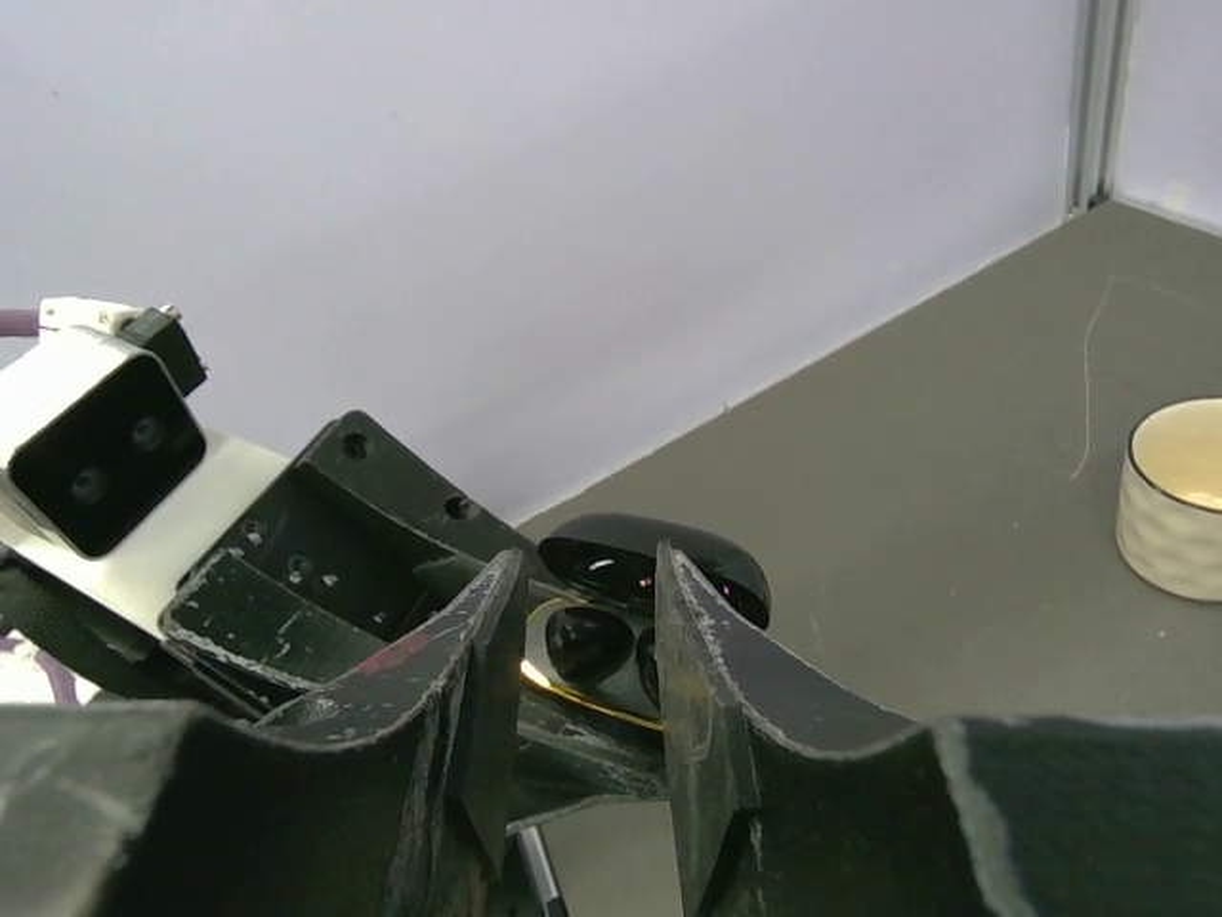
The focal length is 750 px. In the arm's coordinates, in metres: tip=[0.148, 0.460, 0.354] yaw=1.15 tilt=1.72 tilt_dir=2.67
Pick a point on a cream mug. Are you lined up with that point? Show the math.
Cream mug: pixel (1169, 516)
Going straight down, the gripper lands at: (614, 612)
Error right in the image ~ 0.240 m
Error up in the image ~ 0.180 m
Image right, in the arm's axes = (cos(yaw), sin(yaw)) = (cos(1.15), sin(1.15)) = (0.408, 0.913)
Image up, in the arm's axes = (-sin(yaw), cos(yaw)) = (-0.913, 0.408)
Move = error right * image right + error up * image up = 0.240 * (0.408, 0.913) + 0.180 * (-0.913, 0.408) = (-0.066, 0.293) m
New position = tip + move = (0.148, 0.460) + (-0.066, 0.293) = (0.082, 0.753) m
Distance to move = sqrt((-0.066)**2 + 0.293**2) = 0.300 m
Lined up (within 0.02 m)? 0.300 >= 0.02, so no
